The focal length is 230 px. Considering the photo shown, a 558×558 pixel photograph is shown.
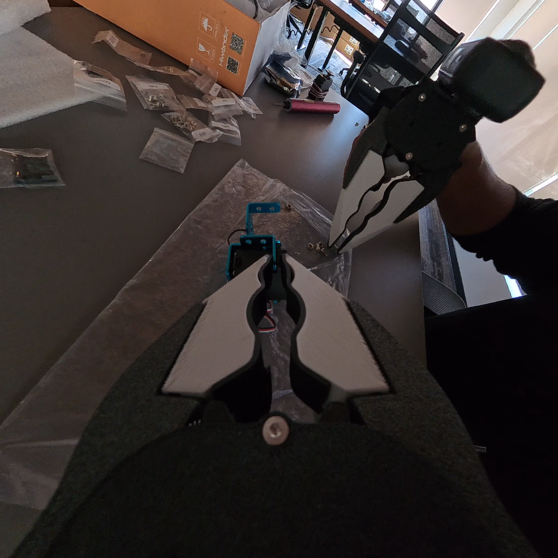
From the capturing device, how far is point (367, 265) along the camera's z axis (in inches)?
11.47

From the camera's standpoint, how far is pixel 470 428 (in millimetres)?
225

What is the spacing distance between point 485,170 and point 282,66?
39.0cm

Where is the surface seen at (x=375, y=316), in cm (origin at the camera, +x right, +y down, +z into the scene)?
(10.5, 4.1, 25.4)

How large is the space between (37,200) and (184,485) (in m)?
0.219

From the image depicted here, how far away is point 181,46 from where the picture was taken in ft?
1.073

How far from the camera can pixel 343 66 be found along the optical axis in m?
3.861

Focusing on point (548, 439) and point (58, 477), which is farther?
point (548, 439)

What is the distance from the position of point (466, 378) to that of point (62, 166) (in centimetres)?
43.0

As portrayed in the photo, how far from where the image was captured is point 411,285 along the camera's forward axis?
1.018ft

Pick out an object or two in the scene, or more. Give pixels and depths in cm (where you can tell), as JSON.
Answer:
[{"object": "black servo", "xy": [252, 257]}, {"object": "dark table", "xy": [75, 242], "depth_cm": 16.4}, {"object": "orange cardboard box", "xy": [181, 29], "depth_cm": 31.2}, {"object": "red cylinder", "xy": [311, 107], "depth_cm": 43.2}, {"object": "clear plastic sheet", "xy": [181, 271]}]

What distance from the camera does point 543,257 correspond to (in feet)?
0.990

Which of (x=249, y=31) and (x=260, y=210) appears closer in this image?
(x=260, y=210)

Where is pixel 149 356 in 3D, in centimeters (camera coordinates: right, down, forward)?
(-4.0, 2.4, 7.3)

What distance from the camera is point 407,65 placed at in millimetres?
1650

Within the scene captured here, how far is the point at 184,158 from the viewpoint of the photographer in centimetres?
24.8

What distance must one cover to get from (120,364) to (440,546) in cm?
15.9

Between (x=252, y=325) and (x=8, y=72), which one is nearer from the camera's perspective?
(x=252, y=325)
